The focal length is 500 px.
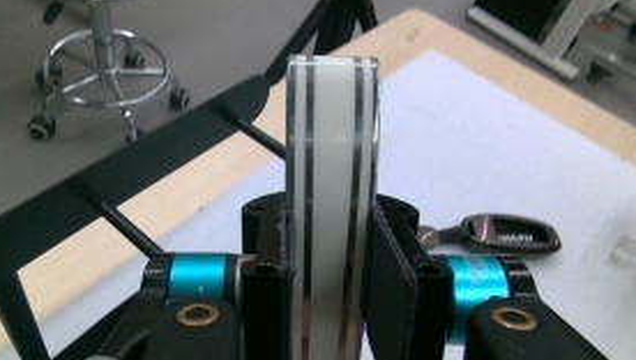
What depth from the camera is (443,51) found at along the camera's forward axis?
69.8 centimetres

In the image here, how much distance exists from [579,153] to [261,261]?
575mm

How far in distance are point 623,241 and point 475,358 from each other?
499 mm

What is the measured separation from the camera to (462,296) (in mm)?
78

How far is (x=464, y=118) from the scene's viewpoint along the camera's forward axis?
0.570 m

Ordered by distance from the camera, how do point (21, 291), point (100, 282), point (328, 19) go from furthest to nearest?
point (328, 19) → point (100, 282) → point (21, 291)

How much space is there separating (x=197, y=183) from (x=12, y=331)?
26.3cm

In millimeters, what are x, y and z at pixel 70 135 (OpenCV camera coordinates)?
(-642, -117, 1253)

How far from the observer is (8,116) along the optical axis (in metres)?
1.249

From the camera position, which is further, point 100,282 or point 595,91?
point 595,91

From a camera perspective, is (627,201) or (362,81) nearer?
(362,81)

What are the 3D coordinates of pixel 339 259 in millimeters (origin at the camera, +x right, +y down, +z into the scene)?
(4, 15, 92)

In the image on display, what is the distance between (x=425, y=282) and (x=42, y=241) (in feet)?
0.436

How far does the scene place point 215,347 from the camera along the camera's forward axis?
2.38 inches

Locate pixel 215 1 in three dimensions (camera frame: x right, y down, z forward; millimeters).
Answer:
(-375, -645, 1831)

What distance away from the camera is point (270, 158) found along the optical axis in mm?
461

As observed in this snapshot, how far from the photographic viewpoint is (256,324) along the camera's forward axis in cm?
7.8

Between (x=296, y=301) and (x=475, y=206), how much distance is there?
41.4 centimetres

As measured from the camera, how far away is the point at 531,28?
6.747ft

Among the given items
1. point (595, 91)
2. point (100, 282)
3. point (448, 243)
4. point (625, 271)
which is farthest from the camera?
point (595, 91)

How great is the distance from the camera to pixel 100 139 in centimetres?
126.5

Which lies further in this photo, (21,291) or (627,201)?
(627,201)

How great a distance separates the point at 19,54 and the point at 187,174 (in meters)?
1.282
